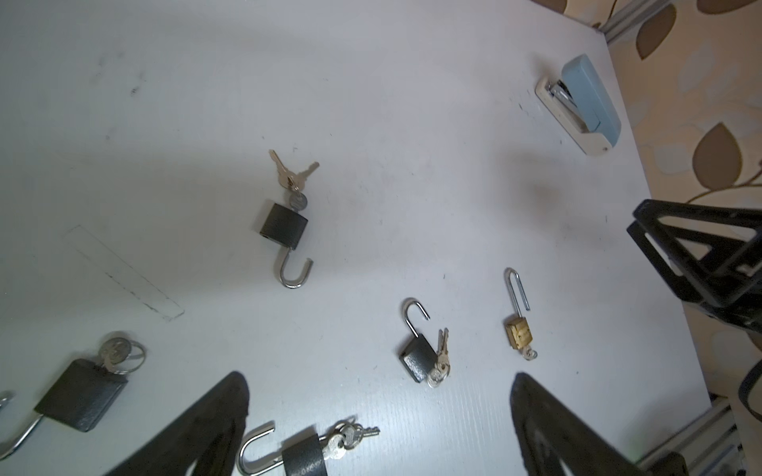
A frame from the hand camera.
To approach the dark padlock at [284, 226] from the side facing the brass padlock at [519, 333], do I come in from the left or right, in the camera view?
right
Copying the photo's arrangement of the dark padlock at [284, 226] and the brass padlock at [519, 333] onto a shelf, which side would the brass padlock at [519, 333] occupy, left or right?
right
